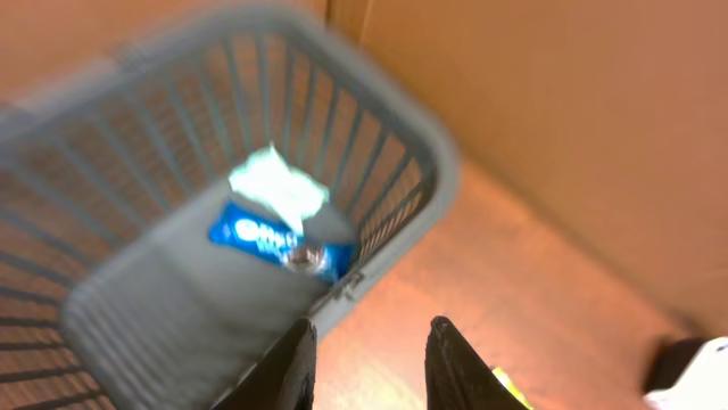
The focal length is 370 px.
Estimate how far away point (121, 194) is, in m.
0.409
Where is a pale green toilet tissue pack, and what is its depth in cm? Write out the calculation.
Pixel: (274, 183)
Endpoints: (244, 162), (314, 213)
Size in pixels = √((314 - 244)² + (213 - 162)²) = 87 px
True size ≈ 12.8 cm
Depth = focal length · true size / size in pixels = 370 · 12.8 / 87 = 54.4 cm
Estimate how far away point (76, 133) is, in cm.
32.3
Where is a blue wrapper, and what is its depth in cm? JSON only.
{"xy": [243, 231], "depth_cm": 50.5}
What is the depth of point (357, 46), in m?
0.694
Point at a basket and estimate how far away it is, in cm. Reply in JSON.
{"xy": [145, 312], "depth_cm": 46.6}
